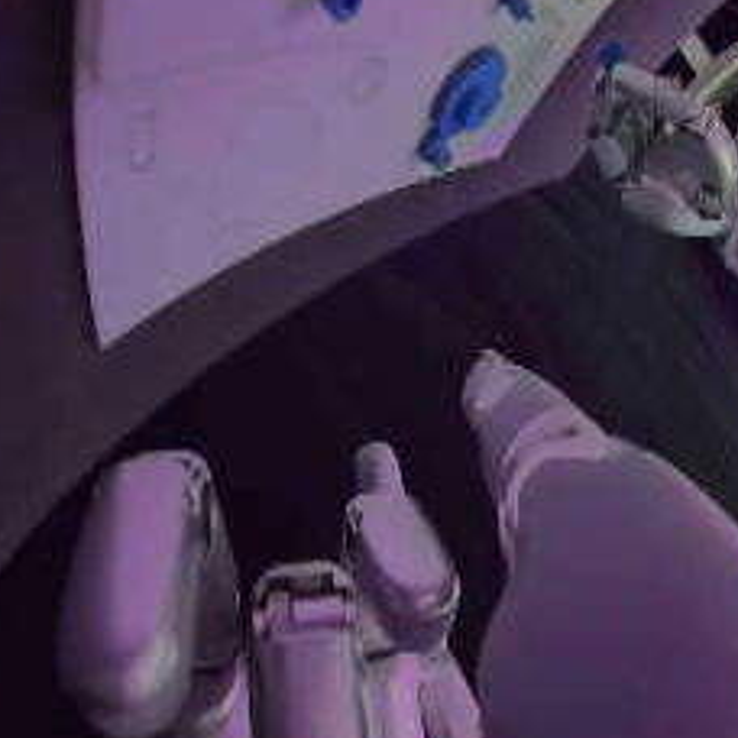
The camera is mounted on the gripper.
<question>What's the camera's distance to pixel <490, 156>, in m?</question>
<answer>Approx. 0.434 m.</answer>
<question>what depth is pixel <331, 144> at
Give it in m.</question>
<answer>Approx. 0.245 m.</answer>
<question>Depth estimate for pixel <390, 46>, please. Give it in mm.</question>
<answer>Approx. 215 mm.</answer>
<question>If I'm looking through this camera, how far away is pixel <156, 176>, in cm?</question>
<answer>Approx. 17.1 cm.</answer>
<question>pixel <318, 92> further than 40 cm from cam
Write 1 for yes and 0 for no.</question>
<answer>0</answer>
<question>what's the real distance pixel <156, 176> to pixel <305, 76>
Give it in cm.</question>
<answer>Approx. 7.1 cm.</answer>
